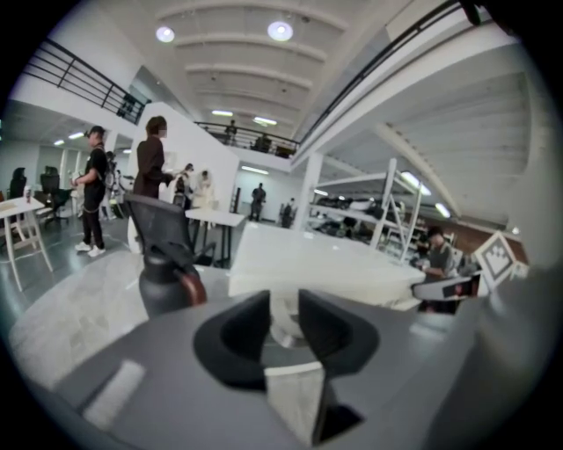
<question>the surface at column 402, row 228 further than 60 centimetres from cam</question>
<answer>yes</answer>
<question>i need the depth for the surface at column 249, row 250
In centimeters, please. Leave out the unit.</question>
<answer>17.7</answer>
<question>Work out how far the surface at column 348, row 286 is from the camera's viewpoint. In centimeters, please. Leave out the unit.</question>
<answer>15.1</answer>
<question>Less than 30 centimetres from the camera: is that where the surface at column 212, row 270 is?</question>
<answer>no</answer>
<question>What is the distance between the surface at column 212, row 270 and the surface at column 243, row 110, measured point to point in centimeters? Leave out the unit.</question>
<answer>815.3</answer>
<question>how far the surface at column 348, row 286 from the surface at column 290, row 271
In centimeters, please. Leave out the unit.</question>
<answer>8.1</answer>
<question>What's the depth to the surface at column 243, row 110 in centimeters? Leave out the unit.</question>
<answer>547.2</answer>
